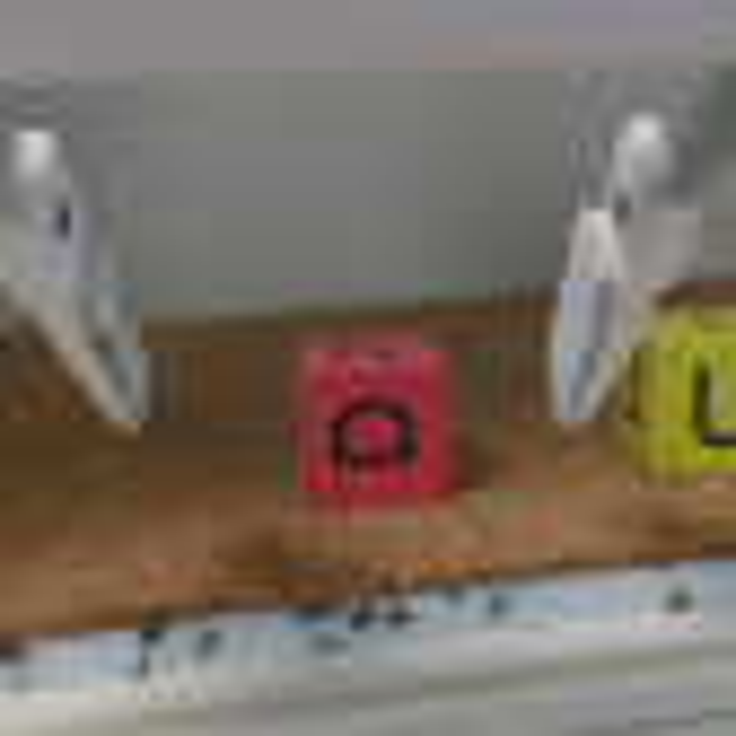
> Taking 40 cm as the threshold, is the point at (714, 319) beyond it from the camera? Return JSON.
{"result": false}
